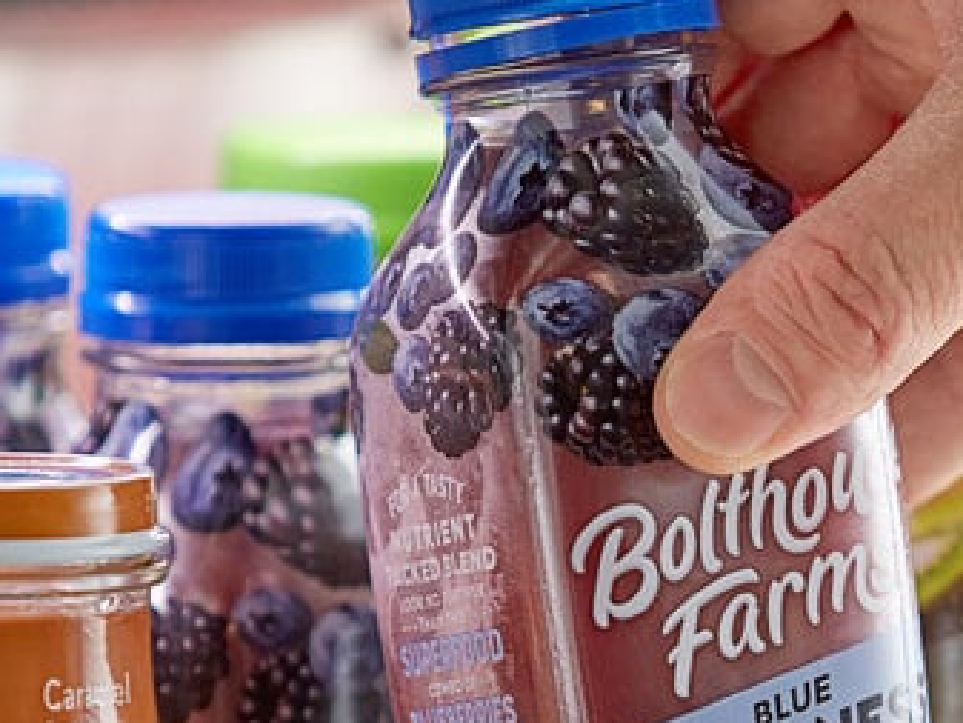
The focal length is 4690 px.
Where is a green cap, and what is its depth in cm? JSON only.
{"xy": [341, 161], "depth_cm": 75.7}
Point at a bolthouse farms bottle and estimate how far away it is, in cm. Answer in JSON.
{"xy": [641, 641], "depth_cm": 60.6}
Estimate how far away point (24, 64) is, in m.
0.863
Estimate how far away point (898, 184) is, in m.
0.618
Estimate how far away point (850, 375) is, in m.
0.612
